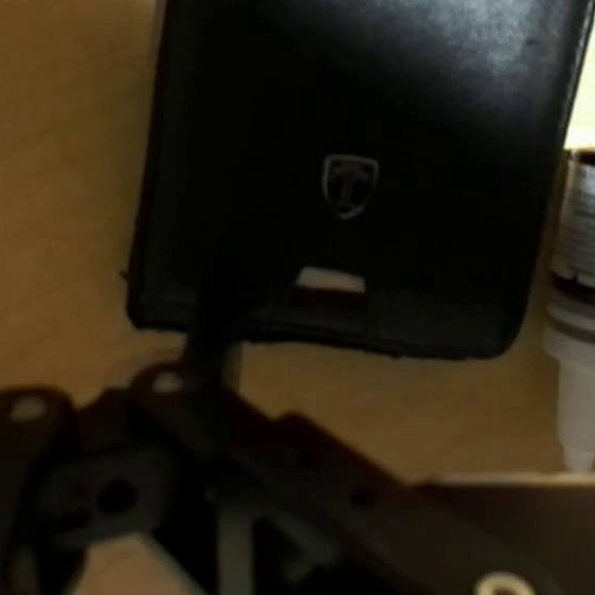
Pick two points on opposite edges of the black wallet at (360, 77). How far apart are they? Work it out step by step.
True size ≈ 8.1 cm
Edges: (158, 55), (571, 102)
Size in the image = √((571 - 158)² + (102 - 55)²) = 416 px
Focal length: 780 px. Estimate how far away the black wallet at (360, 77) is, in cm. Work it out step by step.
Distance = focal length × true size / size in the image = 780 × 8.1 / 416 = 15.2 cm
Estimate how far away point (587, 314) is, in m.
0.17
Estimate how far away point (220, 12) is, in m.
0.14
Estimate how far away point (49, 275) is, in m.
0.17
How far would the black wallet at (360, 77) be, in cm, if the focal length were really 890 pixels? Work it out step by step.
Distance = focal length × true size / size in the image = 890 × 8.1 / 416 = 17.3 cm
